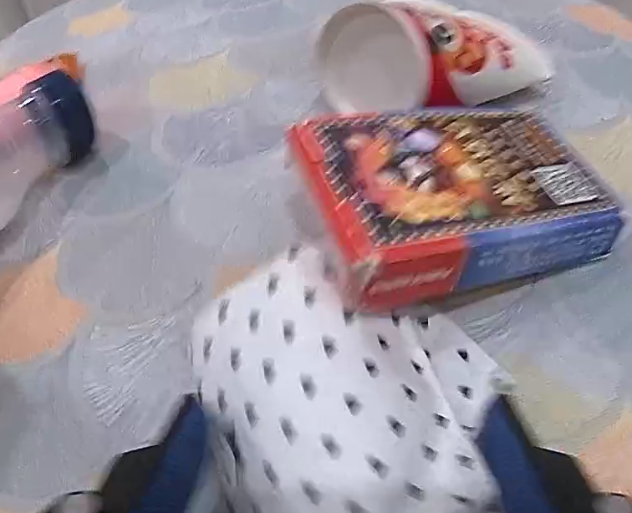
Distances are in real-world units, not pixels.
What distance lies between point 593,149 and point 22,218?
0.232 m

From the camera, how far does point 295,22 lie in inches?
10.20

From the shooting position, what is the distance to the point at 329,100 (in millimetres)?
208

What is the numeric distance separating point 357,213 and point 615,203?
8.0 cm

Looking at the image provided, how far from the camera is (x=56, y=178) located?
20.0cm

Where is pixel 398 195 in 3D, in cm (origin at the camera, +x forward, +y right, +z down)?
(12.3, 2.0, -1.5)

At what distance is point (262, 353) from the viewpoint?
0.390 ft

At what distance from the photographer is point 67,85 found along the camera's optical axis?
0.187 m

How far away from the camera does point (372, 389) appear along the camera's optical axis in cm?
10.8

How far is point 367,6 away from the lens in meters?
0.164

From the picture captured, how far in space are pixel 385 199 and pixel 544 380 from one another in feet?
0.212

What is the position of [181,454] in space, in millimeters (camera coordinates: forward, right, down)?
(96, -28, 39)

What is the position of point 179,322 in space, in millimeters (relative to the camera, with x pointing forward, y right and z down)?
(149, -41, 19)

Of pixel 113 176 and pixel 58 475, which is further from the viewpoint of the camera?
pixel 113 176

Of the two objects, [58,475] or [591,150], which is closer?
[58,475]

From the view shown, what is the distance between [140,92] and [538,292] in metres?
0.200

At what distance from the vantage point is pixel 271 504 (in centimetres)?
10.1

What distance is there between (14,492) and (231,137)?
0.150 m

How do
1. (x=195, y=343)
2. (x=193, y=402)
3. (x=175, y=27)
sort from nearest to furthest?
(x=193, y=402) → (x=195, y=343) → (x=175, y=27)

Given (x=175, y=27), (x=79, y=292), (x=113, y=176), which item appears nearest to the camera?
(x=79, y=292)

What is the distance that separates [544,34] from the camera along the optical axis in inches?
9.18

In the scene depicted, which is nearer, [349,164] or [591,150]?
[349,164]

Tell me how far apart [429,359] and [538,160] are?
0.234ft
